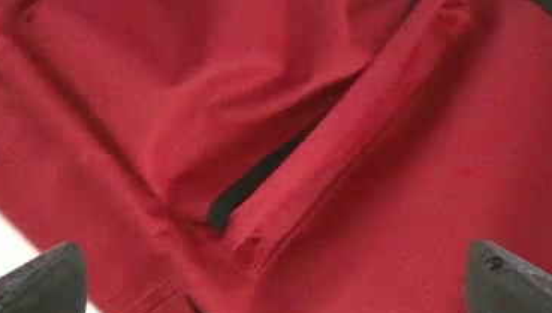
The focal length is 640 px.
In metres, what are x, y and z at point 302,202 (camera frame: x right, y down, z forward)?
(0.015, 0.026, 0.355)

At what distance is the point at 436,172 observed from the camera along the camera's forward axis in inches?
15.18

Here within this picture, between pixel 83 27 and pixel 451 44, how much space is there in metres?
0.224

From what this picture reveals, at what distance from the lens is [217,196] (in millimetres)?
350

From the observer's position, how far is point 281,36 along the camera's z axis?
1.172 feet

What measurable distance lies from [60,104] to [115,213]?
2.53 inches

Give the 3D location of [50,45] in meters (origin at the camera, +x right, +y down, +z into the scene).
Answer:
(-0.118, -0.058, 0.339)

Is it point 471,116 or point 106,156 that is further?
point 471,116

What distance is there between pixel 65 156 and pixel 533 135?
282mm

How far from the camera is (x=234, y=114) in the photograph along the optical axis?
0.340 metres

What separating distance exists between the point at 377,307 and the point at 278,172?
9.7cm

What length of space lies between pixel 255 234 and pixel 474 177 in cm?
14.3

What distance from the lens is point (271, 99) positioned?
34.2cm

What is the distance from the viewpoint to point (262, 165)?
1.145 ft

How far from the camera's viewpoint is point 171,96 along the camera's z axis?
1.093ft

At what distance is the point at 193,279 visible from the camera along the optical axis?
345mm

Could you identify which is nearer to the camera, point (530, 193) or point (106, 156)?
point (106, 156)

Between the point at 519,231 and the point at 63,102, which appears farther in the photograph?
the point at 519,231

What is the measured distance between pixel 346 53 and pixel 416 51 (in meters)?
0.059

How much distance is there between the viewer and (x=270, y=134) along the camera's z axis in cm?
34.9

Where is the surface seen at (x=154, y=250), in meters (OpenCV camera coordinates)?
(-0.066, 0.051, 0.347)
